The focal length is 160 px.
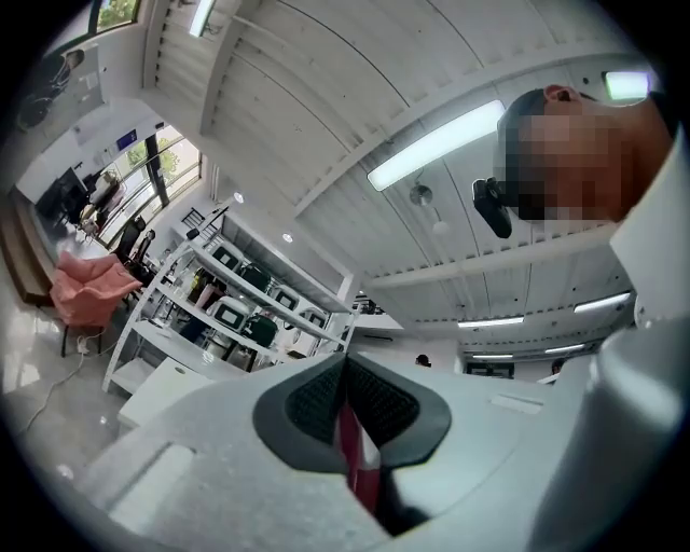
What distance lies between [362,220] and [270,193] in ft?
4.807

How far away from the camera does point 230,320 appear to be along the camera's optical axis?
1.239m

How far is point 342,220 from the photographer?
2.387 metres

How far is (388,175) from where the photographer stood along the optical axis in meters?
1.256

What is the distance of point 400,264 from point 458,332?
308.9 centimetres

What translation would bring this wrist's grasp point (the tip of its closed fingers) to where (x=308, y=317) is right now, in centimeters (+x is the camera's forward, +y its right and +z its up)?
(183.8, -43.8, -48.7)

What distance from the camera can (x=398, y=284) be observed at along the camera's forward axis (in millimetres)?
2838

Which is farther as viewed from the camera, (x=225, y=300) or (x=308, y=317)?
(x=308, y=317)

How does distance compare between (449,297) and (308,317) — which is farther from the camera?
(449,297)

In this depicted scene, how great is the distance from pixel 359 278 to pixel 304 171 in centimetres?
202.1

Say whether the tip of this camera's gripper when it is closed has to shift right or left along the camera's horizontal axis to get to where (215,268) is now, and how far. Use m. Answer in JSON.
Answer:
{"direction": "left", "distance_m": 1.348}

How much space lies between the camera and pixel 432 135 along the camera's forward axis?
2.862 feet

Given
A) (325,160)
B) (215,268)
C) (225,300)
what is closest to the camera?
(225,300)

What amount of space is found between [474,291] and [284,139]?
3767 mm

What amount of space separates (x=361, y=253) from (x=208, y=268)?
7.517ft

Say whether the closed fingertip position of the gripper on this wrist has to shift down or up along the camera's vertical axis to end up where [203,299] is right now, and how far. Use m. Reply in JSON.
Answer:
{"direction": "down", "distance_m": 0.216}

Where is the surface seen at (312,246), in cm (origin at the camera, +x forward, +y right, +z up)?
(272.1, -53.9, 47.0)

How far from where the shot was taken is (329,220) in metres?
2.478

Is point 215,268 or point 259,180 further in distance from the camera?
point 259,180

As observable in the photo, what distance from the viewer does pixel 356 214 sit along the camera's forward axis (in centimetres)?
219.9

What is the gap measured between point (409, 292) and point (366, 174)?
2480 millimetres

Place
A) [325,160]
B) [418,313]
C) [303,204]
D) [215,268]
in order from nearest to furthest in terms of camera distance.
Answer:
1. [215,268]
2. [325,160]
3. [303,204]
4. [418,313]

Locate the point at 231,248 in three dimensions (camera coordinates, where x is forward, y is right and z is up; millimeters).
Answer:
(1425, -1119, 253)

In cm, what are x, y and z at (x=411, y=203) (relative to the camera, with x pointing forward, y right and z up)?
(176.8, 80.4, 84.3)

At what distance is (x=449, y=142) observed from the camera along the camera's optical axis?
2.818 feet

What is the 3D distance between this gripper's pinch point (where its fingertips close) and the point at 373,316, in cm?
559.3

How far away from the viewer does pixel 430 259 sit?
234.8cm
